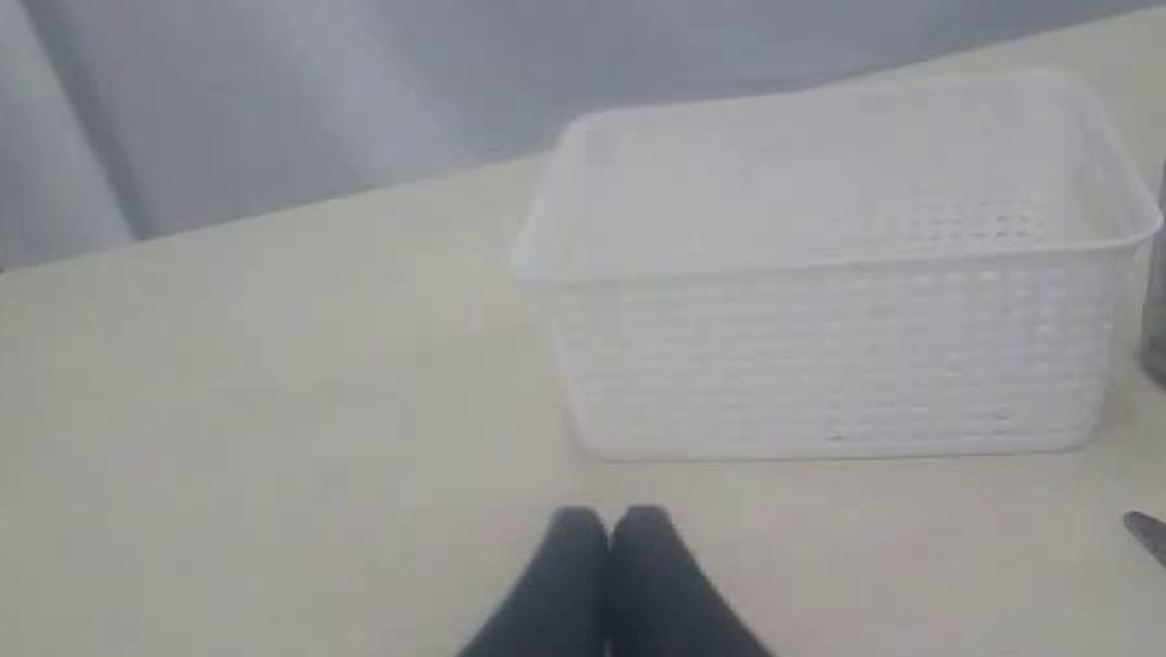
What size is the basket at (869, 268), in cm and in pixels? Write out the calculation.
Actual size ≈ 18.7 cm
Edges: (546, 305), (1134, 250)
Size in the image = √((1134 − 546)² + (305 − 250)²) = 591 px
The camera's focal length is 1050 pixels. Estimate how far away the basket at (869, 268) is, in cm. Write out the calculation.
Depth = focal length × actual size ÷ size in the image = 1050 × 18.7 ÷ 591 = 33.2 cm
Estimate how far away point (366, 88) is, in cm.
77.6
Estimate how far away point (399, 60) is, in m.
0.771
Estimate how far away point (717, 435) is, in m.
0.400
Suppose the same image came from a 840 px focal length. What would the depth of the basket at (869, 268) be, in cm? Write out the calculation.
Depth = focal length × actual size ÷ size in the image = 840 × 18.7 ÷ 591 = 26.6 cm
